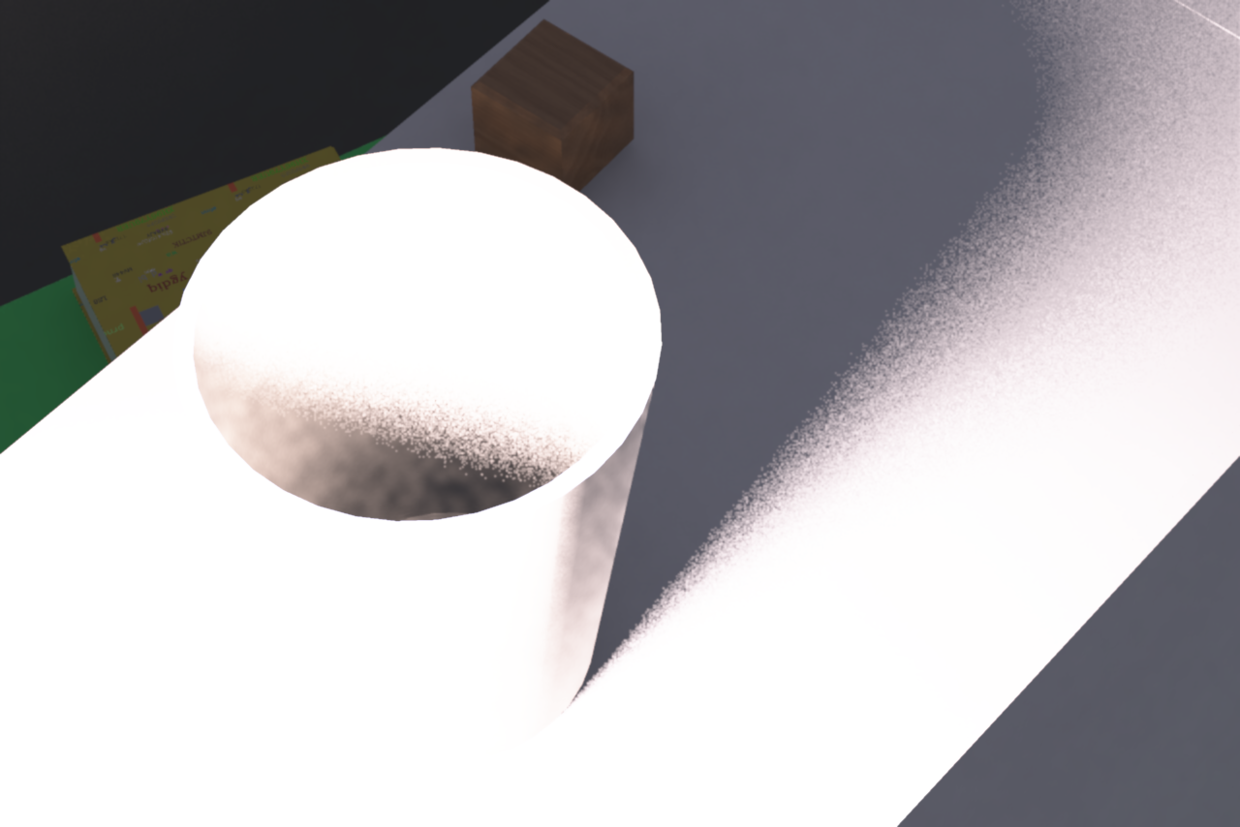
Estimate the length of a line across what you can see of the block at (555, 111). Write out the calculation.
Actual size ≈ 3.3 cm
Edges: (486, 71), (621, 150)
Size in pixels = sqrt((621 - 486)^2 + (150 - 71)^2) = 156 px
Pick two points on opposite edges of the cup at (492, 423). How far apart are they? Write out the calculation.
Actual size ≈ 7.3 cm
Edges: (240, 536), (659, 350)
Size in pixels = sqrt((659 - 240)^2 + (536 - 350)^2) = 458 px
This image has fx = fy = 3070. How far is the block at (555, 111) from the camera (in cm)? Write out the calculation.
Depth = focal length * actual size / size in pixels = 3070 * 3.3 / 156 = 64.9 cm
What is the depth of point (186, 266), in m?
1.309
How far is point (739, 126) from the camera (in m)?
0.626
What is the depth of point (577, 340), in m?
0.516
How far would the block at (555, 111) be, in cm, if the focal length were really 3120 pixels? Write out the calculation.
Depth = focal length * actual size / size in pixels = 3120 * 3.3 / 156 = 66.0 cm
